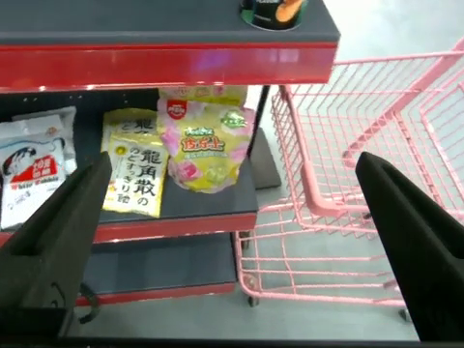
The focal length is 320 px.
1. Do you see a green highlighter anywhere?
no
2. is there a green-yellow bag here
yes
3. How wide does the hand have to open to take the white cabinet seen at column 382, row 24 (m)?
not visible
